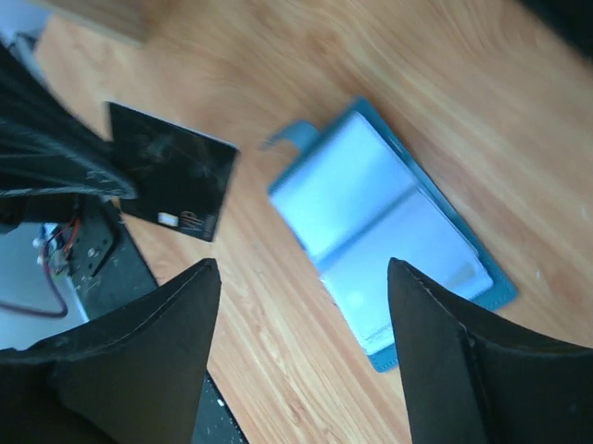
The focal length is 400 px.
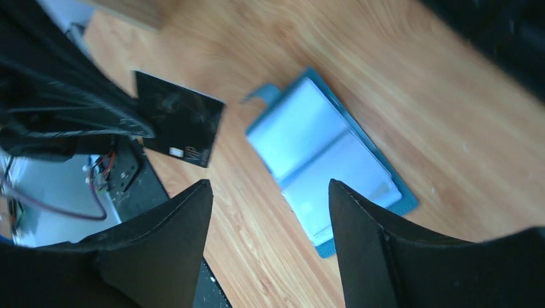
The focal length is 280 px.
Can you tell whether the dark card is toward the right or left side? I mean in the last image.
left

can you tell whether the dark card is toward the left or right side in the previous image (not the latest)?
left

